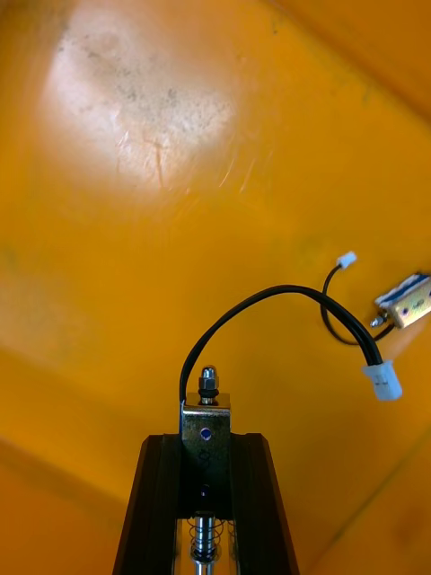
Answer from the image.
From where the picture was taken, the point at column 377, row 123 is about 17 cm away.
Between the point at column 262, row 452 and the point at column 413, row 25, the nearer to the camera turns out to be the point at column 262, row 452.
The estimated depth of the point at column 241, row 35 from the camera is 16 cm.
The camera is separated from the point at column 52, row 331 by 19 cm.
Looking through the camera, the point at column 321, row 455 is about 21 cm away.
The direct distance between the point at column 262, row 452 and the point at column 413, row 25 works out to 19 cm.
